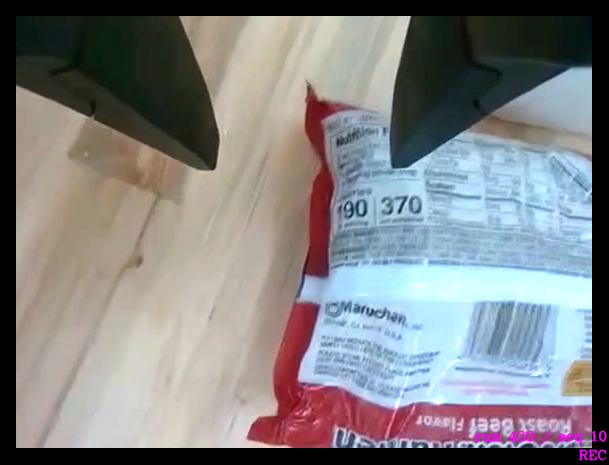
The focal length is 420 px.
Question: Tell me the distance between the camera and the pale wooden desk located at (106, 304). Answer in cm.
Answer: roughly 14.6 cm

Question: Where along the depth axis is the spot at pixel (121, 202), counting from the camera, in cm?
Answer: roughly 14.8 cm

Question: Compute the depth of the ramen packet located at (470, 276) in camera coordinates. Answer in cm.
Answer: roughly 11.9 cm

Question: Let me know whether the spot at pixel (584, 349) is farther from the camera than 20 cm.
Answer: no

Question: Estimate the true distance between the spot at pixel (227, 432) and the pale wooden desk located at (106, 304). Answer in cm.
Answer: roughly 6.2 cm

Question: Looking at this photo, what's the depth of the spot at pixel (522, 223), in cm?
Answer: roughly 12.7 cm

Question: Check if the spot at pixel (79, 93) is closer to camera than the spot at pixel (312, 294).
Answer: yes

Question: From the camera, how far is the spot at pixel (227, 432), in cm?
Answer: roughly 14.9 cm

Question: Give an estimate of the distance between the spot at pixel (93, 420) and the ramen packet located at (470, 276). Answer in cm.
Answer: roughly 13.0 cm

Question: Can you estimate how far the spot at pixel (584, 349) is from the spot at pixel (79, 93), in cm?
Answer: roughly 15.8 cm

